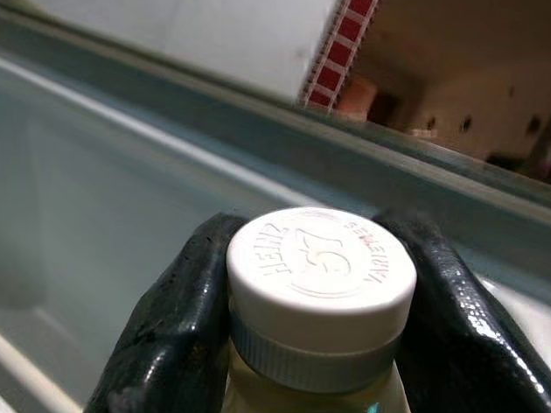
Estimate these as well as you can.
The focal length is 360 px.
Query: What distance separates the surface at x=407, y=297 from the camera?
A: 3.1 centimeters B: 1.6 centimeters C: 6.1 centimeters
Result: C
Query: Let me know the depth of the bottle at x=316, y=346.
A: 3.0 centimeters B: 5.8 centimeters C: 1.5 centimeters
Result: B
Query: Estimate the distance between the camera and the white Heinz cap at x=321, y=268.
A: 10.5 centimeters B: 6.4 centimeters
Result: B
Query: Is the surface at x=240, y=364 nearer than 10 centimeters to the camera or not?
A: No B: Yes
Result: B
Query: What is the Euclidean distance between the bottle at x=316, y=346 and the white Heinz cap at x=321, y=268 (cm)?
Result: 1.3 centimeters.
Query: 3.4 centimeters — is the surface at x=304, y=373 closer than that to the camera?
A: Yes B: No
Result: B
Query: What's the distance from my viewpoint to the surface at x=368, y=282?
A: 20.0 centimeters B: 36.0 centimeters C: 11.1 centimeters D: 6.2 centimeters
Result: D
